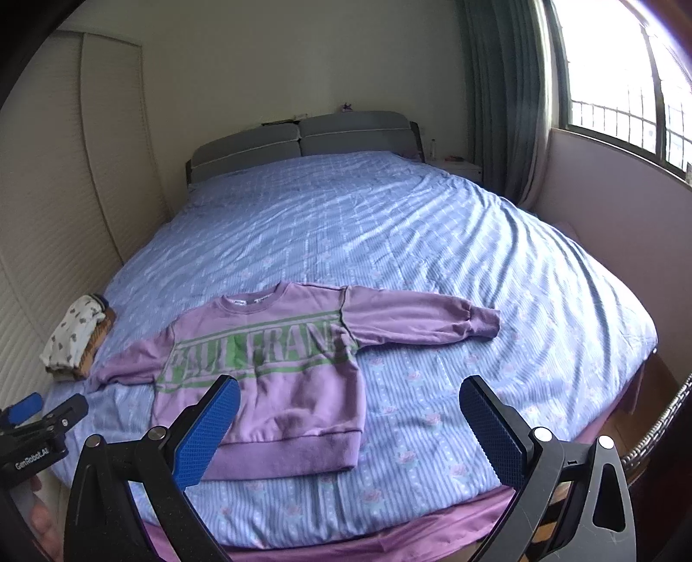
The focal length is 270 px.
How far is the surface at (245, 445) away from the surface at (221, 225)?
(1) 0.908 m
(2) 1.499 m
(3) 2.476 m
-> (1) 0.908 m
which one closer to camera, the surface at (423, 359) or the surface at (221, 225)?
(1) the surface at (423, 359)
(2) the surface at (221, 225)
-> (1) the surface at (423, 359)
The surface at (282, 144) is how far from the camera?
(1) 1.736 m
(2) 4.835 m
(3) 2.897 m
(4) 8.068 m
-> (1) 1.736 m
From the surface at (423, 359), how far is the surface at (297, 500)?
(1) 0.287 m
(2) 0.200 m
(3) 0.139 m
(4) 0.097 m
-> (1) 0.287 m
